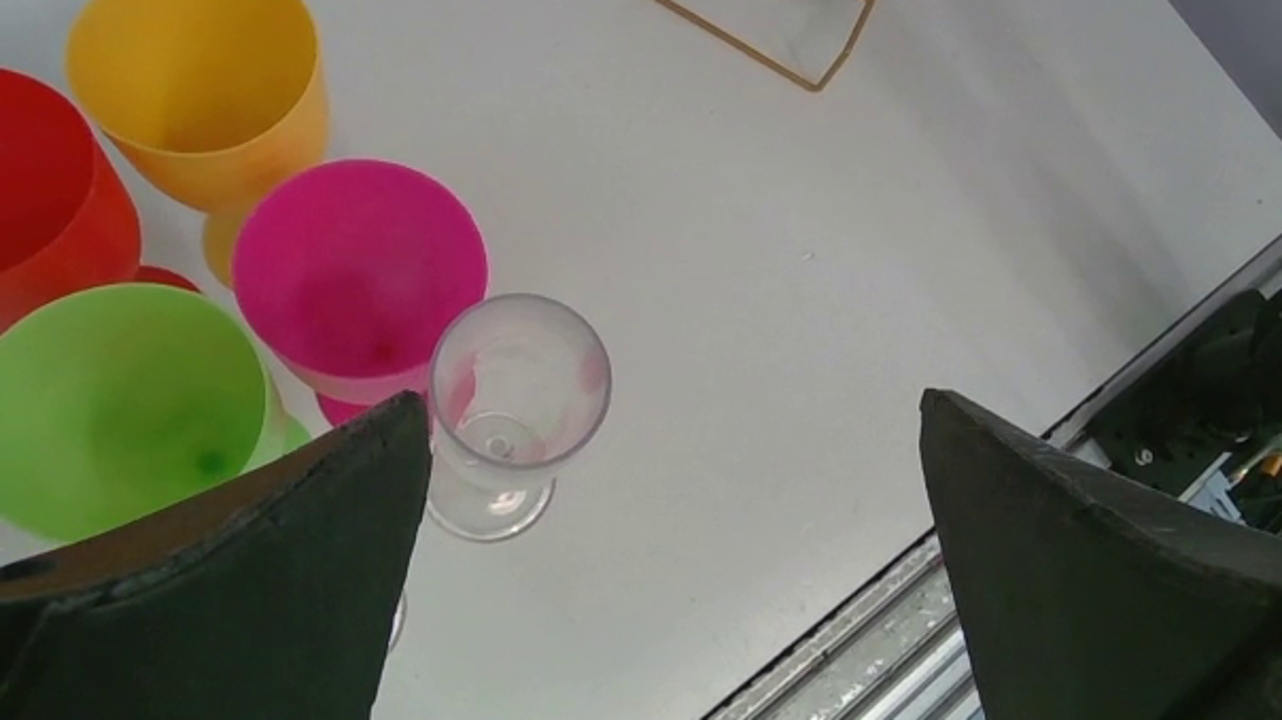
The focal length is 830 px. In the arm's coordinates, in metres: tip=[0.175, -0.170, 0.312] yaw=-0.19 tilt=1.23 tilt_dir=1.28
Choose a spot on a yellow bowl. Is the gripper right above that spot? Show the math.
Yellow bowl: pixel (196, 54)
Going straight down, the gripper lands at: (529, 537)
Error right in the image ≈ -0.156 m
Error up in the image ≈ 0.181 m
Image right, in the arm's axes = (cos(yaw), sin(yaw)) = (cos(-0.19), sin(-0.19)) = (0.982, -0.189)
Image up, in the arm's axes = (-sin(yaw), cos(yaw)) = (0.189, 0.982)
Move = error right · image right + error up · image up = -0.156 · (0.982, -0.189) + 0.181 · (0.189, 0.982) = (-0.119, 0.207) m
New position = tip + move = (0.175, -0.170) + (-0.119, 0.207) = (0.056, 0.037) m
Length of the move = √((-0.119)² + 0.207²) = 0.239 m
Lined up (within 0.02 m)? 0.239 ≥ 0.02, so no
